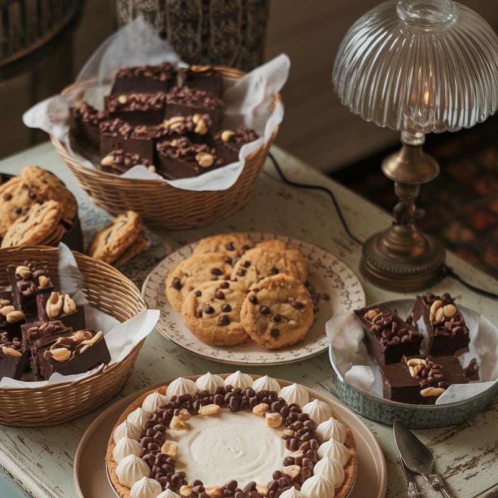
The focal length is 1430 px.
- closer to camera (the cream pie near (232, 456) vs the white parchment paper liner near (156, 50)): The cream pie
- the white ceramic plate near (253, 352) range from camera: 160.5 cm
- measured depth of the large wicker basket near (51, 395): 147.8 cm
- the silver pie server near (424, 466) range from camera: 147.1 cm
